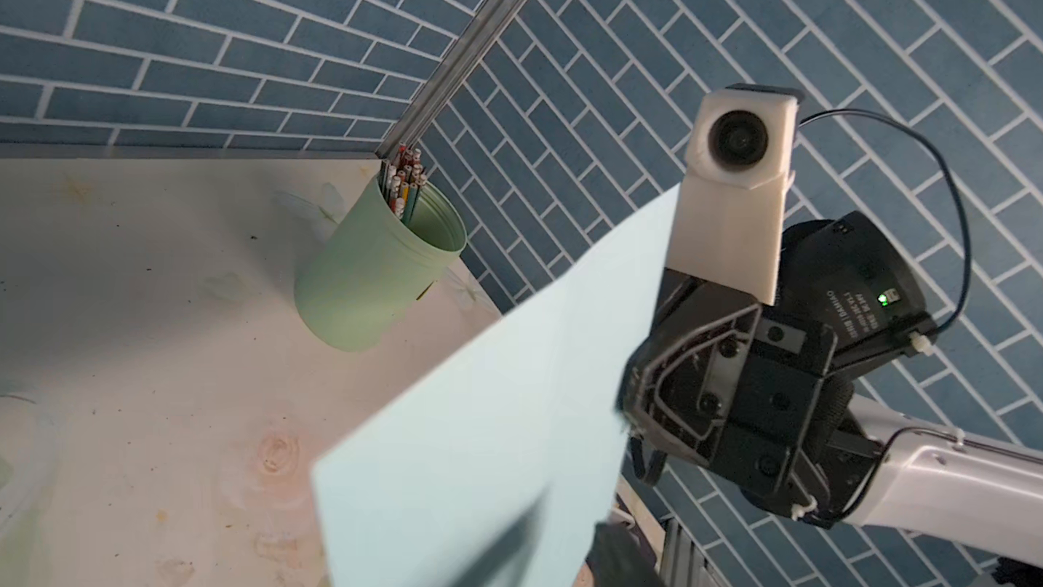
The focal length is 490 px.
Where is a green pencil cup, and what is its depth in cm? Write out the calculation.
Pixel: (380, 262)
Opposite edges: (311, 330), (440, 190)
Size in the image = sqrt((440 - 311)^2 + (330 - 190)^2) = 190 px
True size: about 18.2 cm
Depth = focal length * true size / size in the image = 490 * 18.2 / 190 = 46.9 cm
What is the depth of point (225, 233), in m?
0.483
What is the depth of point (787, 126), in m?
0.164
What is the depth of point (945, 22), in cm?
52.2
